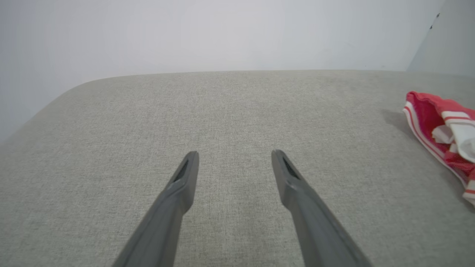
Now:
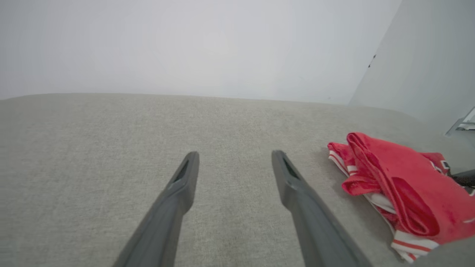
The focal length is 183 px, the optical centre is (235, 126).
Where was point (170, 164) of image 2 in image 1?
[236, 124]
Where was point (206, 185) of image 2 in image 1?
[271, 140]
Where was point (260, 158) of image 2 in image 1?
[319, 119]
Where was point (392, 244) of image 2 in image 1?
[464, 194]
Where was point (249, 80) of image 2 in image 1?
[294, 53]
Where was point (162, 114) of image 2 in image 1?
[219, 86]
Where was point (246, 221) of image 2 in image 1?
[313, 169]
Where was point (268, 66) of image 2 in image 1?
[313, 36]
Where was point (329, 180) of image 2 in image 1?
[393, 137]
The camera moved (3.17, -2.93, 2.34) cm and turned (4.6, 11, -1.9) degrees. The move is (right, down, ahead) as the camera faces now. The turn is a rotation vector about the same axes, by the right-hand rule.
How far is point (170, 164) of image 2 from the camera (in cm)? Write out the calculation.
Match in image 1: (236, 124)
Lens distortion: small
With the camera's turn undone = (236, 124) rotated by (-4.6, -11, 1.9) degrees = (200, 138)
Parallax in x = 200 - 170 = 30 px
Pixels from centre = 200 - 235 = -35 px
Depth = (focal length * move right - pixels from centre * move ahead) / parallax = (183 * 3.17 - (-35) * 2.34) / 30 = (580.11 - (-81.9)) / 30 = 662.01 / 30 = 22.1 cm
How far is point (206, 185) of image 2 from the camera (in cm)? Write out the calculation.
Match in image 1: (271, 140)
Lens distortion: small
With the camera's turn undone = (271, 140) rotated by (-4.6, -11, 1.9) degrees = (235, 155)
Parallax in y = 155 - 185 = -30 px
Pixels from centre = 155 - 126 = 29 px
Depth = (focal length * move down - pixels from centre * move ahead) / parallax = (183 * (-2.93) - 29 * 2.34) / (-30) = (-536.19 - 67.86) / (-30) = -604.05 / (-30) = 20.1 cm
